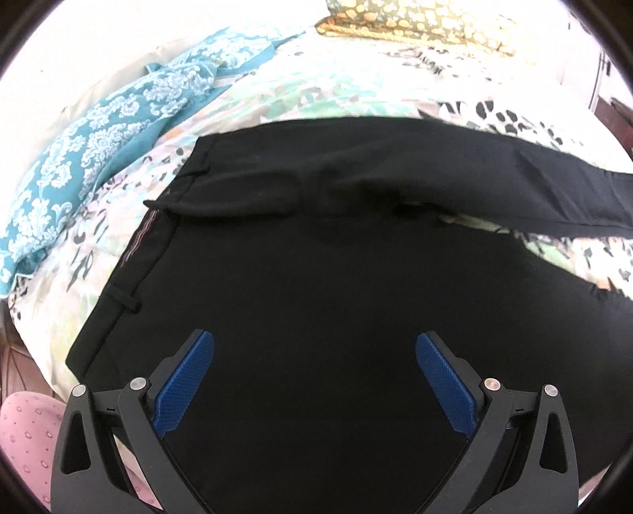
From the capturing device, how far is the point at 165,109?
1.297 feet

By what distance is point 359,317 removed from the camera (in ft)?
0.45

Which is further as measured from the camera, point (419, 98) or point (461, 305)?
point (419, 98)

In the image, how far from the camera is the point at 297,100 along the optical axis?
13.78 inches

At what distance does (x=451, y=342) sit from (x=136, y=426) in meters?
0.15

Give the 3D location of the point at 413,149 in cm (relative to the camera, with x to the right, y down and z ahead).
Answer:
(10.0, -11.3, 21.2)

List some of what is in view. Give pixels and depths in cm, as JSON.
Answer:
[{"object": "floral bedsheet", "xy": [356, 91], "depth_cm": 34.7}]

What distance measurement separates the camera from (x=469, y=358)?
11.3 cm

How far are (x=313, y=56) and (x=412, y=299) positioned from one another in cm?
74.4

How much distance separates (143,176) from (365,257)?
1.242ft

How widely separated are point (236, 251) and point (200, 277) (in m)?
0.04

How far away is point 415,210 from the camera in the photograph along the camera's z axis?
0.17 m

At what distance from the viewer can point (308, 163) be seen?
18.5 cm

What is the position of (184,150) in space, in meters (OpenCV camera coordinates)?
(-0.210, -0.182, 0.327)

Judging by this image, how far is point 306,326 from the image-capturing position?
14.0 centimetres

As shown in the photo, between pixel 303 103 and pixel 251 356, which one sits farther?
pixel 303 103

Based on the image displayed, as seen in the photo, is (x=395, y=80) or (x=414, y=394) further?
(x=395, y=80)

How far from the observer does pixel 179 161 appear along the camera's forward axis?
1.030 ft
